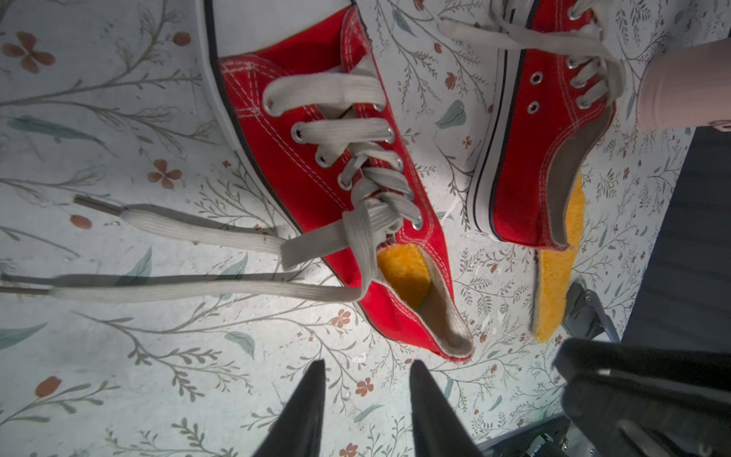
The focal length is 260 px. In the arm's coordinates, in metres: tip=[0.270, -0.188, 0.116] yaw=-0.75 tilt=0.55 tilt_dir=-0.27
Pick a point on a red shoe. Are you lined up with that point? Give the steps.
Red shoe: pixel (316, 158)
Going straight down, the gripper lands at: (298, 275)
Gap right in the image ≈ 0.001 m
Gap up in the image ≈ 0.074 m
Image right, in the arm's axes = (cos(yaw), sin(yaw)) = (cos(-0.75), sin(-0.75)) = (0.732, -0.682)
Image up, in the arm's axes = (-sin(yaw), cos(yaw)) = (0.682, 0.732)
Move = gap right × image right + gap up × image up = 0.001 × (0.732, -0.682) + 0.074 × (0.682, 0.732) = (0.051, 0.053) m
New position = tip + move = (0.270, -0.188) + (0.051, 0.053) = (0.321, -0.135) m
Distance to move = √(0.051² + 0.053²) = 0.074 m
Lined up (within 0.02 m)? 0.074 ≥ 0.02, so no
